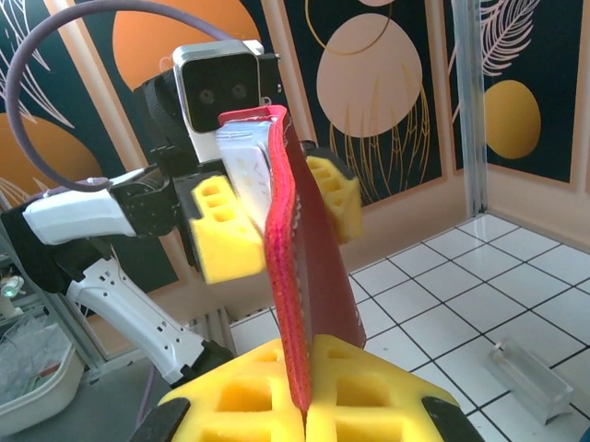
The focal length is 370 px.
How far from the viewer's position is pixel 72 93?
2.076ft

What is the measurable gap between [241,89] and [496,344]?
1.787ft

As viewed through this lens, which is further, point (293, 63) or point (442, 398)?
point (293, 63)

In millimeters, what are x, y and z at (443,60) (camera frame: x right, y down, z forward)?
(344, -380, 832)

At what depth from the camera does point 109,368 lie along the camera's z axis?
0.780m

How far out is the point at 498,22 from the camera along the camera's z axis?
2.468 ft

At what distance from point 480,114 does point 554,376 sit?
2.087 ft

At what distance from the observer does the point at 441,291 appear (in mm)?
725

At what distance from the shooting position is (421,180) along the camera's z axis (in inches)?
36.63

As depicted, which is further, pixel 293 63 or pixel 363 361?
pixel 293 63

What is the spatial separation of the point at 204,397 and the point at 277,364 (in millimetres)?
18

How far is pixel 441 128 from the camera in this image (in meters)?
0.895

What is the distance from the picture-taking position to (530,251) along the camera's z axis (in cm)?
75.6

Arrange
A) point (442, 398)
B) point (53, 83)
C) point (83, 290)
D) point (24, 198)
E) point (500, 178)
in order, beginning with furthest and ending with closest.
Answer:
1. point (500, 178)
2. point (24, 198)
3. point (53, 83)
4. point (83, 290)
5. point (442, 398)

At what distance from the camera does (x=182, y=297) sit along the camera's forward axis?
83.4 centimetres

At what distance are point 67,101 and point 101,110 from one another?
0.178 feet

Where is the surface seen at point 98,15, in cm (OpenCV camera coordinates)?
(-33.0, -35.2, 60.5)

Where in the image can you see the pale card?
(244, 170)
